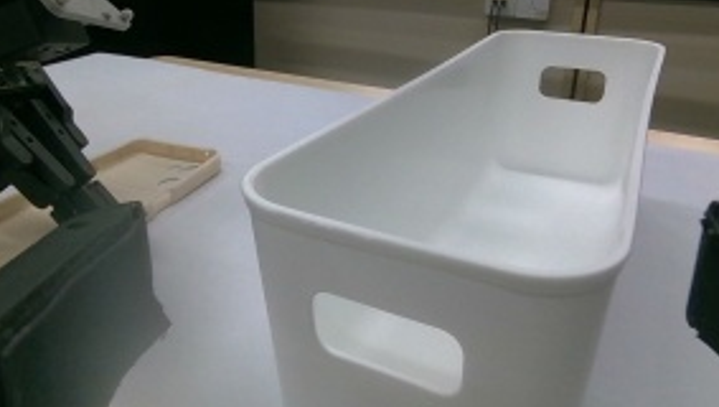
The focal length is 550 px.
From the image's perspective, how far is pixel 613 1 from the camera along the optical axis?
4.487 ft

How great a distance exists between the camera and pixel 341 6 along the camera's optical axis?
169.7 centimetres

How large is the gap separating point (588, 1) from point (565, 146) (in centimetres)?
122.7

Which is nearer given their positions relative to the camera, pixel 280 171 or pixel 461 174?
pixel 280 171

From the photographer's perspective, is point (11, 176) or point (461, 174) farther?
point (461, 174)

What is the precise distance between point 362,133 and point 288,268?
2.83 inches

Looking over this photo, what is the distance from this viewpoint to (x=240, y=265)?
0.284 metres

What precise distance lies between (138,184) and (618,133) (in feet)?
1.029

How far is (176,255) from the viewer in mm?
293

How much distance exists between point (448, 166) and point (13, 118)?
21.5 centimetres

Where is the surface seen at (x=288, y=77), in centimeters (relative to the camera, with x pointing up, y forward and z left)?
(15.8, 68.9, 8.9)

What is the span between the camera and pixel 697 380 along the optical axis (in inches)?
8.54

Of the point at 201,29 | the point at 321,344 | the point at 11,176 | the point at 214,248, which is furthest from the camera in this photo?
the point at 201,29

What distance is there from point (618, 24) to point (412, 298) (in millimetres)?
1495

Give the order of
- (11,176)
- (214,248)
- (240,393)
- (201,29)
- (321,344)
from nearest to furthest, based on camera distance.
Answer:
1. (321,344)
2. (240,393)
3. (11,176)
4. (214,248)
5. (201,29)

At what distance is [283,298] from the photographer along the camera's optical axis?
155mm

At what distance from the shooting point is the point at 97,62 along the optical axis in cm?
67.4

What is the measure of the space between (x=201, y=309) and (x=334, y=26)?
1.605 metres

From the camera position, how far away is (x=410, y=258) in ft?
0.404

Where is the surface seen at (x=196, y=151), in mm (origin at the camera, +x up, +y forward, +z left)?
(38, 397, 116)

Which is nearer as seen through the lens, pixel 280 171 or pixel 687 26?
pixel 280 171

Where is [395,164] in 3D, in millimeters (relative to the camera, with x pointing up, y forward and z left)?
(17, 236, -15)

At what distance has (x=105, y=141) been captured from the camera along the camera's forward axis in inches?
17.51
